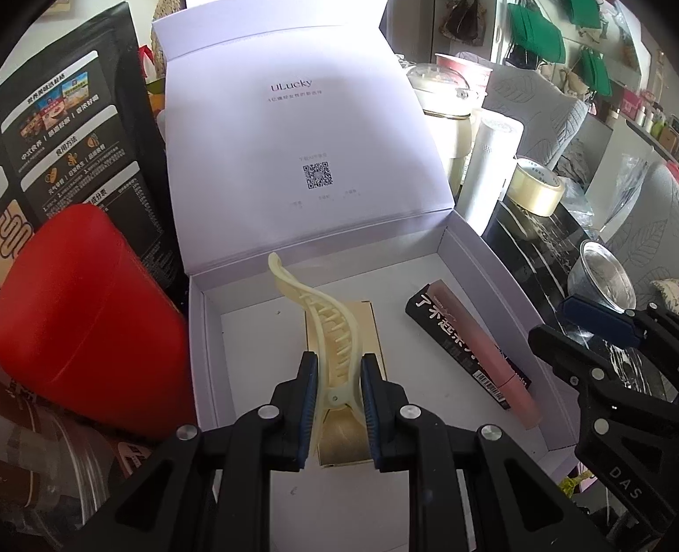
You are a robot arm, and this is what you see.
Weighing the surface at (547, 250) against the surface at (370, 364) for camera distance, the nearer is the surface at (370, 364).
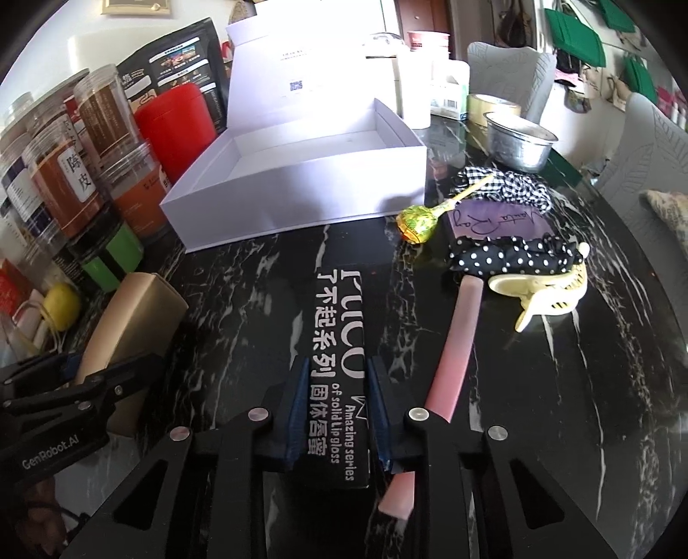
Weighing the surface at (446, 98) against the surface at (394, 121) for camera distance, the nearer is the surface at (394, 121).
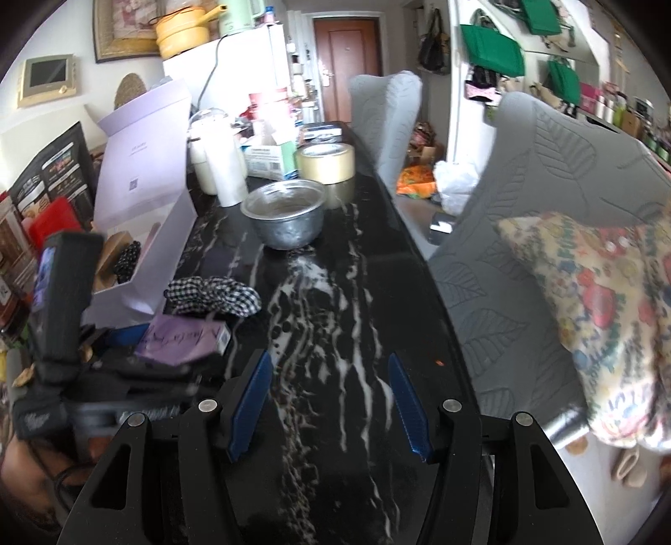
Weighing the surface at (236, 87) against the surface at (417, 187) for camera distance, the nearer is the surface at (236, 87).
